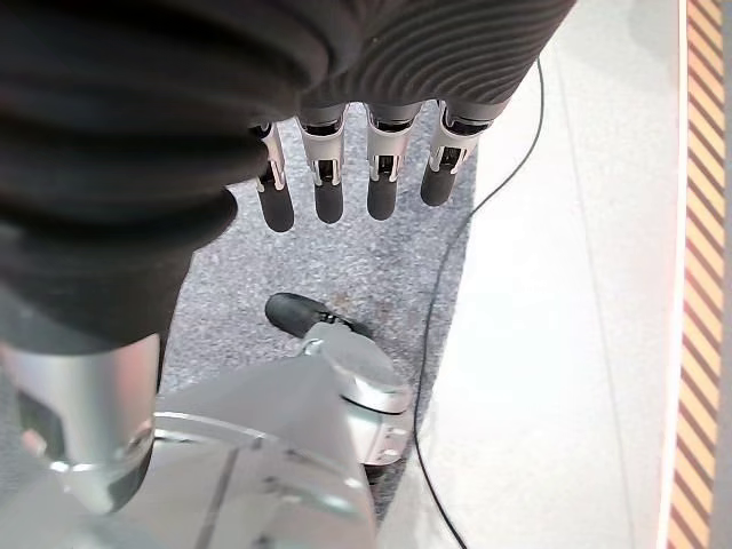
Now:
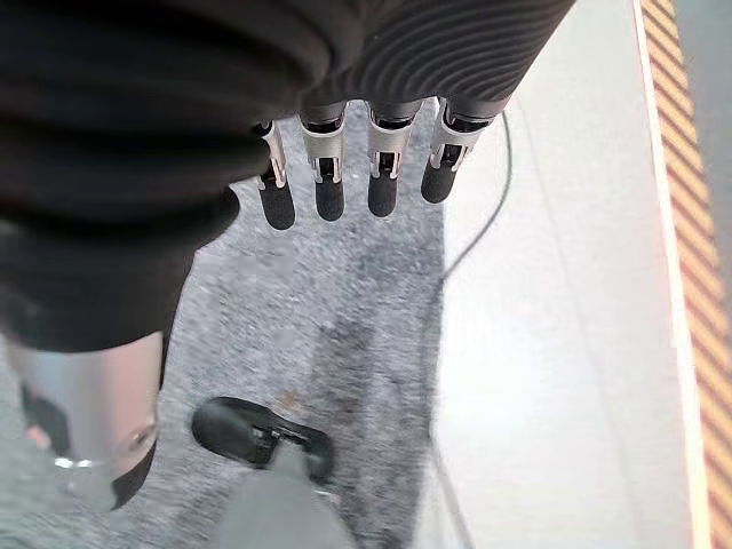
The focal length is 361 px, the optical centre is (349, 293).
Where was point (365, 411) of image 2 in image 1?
[398, 312]
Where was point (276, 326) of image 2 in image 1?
[332, 244]
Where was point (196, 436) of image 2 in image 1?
[269, 318]
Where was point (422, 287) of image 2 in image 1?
[453, 219]
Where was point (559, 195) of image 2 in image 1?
[584, 145]
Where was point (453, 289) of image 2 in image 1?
[479, 223]
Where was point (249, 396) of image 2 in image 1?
[310, 294]
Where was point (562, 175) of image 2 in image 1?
[589, 127]
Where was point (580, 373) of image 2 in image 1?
[583, 299]
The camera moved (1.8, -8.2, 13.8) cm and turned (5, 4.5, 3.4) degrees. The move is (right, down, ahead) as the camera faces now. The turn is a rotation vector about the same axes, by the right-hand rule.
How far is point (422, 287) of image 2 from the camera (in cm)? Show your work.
Same point in image 1: (453, 219)
Lens distortion: small
Without the rotation = (453, 219) rotated by (-5, -4.5, -3.4) degrees = (418, 247)
Shift in y = 247 - 287 = -40 px
Pixels from centre = 247 - 293 = -46 px
Depth = (focal length * move down - pixels from centre * move ahead) / shift = (361 * (-8.2) - (-46) * 13.8) / (-40) = (-2960.2 - (-634.8)) / (-40) = -2325.4 / (-40) = 58.1 cm
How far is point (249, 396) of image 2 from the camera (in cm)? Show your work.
Same point in image 1: (310, 294)
Lens distortion: small
Without the rotation = (310, 294) rotated by (-5, -4.5, -3.4) degrees = (282, 329)
Shift in y = 329 - 396 = -67 px
Pixels from centre = 329 - 293 = 36 px
Depth = (focal length * move down - pixels from centre * move ahead) / shift = (361 * (-8.2) - 36 * 13.8) / (-67) = (-2960.2 - 496.8) / (-67) = -3457 / (-67) = 51.6 cm
